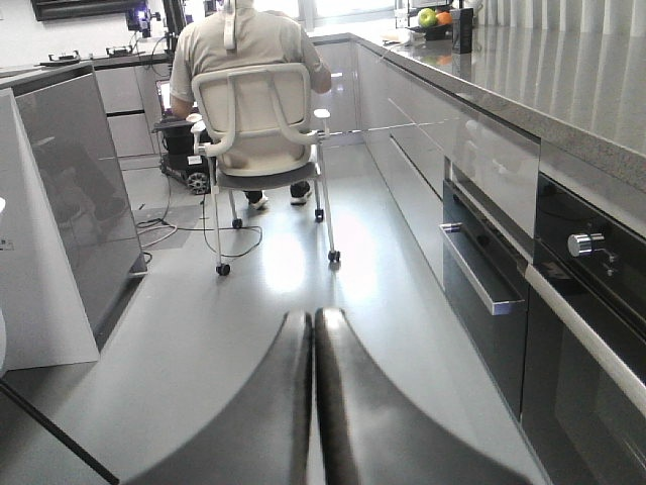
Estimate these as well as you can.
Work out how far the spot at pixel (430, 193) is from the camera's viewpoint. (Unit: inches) 68.8
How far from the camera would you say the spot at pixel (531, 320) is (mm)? 995
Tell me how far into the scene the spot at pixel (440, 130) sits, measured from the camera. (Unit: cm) 146.4
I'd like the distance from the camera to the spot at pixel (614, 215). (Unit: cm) 64.8
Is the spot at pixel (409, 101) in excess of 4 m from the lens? no
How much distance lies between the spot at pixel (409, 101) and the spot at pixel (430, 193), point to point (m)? 0.360
